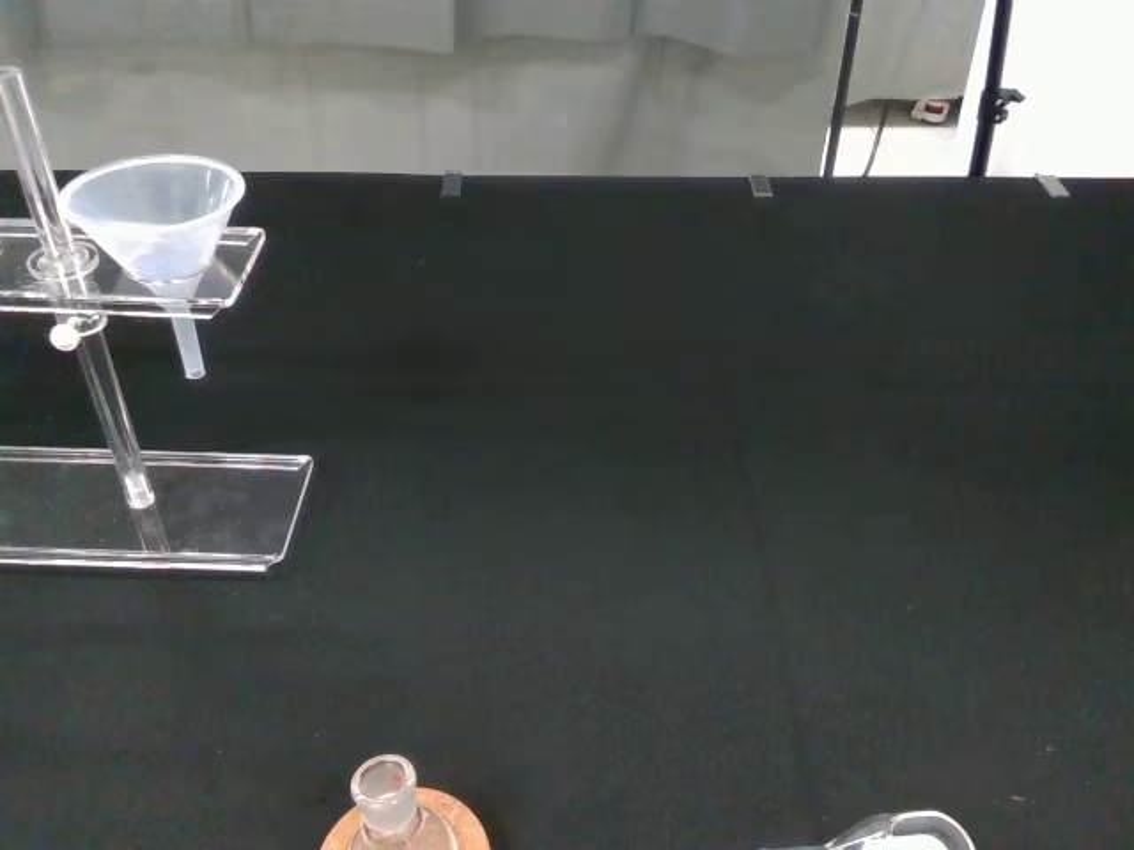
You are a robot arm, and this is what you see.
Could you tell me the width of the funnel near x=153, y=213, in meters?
0.079

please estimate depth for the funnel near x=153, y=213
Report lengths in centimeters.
57.7

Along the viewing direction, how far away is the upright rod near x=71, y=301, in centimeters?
55.2

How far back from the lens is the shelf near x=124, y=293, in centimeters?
55.6

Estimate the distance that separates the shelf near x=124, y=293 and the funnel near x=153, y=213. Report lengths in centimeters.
5.0

